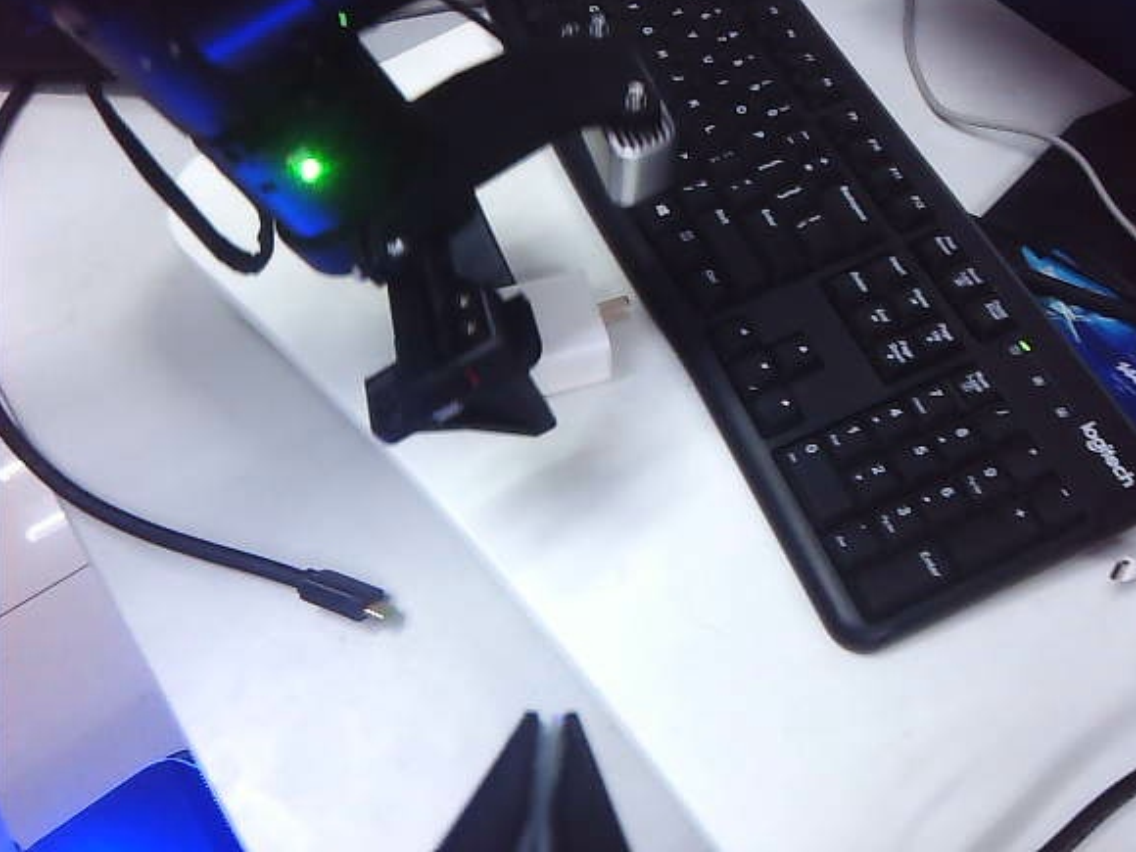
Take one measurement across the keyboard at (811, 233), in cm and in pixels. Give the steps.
True size ≈ 15.0 cm
Opposite edges: (657, 321), (928, 168)
Size in pixels = √((928 - 657)² + (321 - 168)²) = 311 px
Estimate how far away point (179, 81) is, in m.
0.226
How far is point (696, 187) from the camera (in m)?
0.423
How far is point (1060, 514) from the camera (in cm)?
34.7
